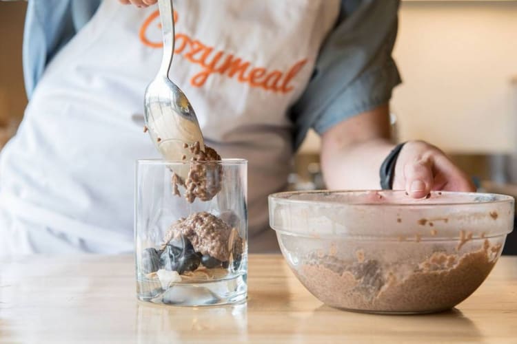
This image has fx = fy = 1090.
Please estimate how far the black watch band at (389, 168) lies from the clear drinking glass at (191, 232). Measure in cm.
25.2 cm
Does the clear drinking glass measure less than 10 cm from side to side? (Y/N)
Y
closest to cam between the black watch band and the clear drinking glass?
the clear drinking glass
